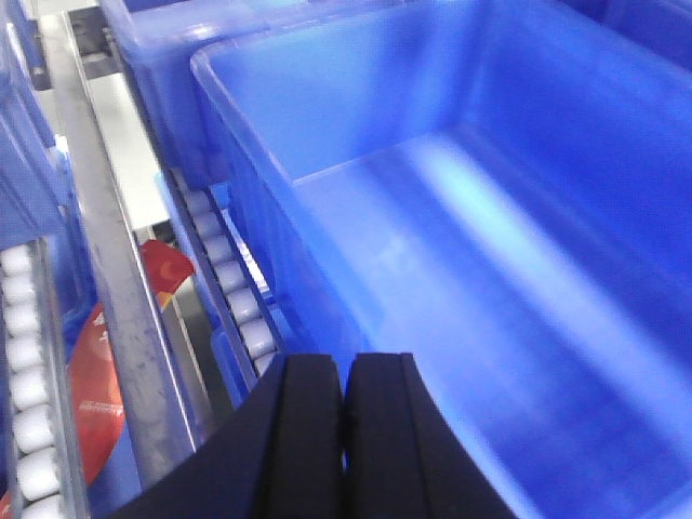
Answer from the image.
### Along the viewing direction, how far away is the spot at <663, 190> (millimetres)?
435

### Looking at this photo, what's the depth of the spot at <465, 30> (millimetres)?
528

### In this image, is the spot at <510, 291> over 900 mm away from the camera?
no

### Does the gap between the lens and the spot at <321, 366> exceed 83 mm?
yes

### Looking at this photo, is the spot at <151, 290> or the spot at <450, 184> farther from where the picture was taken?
spot at <450, 184>

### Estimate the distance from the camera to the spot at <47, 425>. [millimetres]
402

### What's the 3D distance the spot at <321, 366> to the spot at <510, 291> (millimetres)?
382

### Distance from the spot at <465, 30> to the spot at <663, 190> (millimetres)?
234

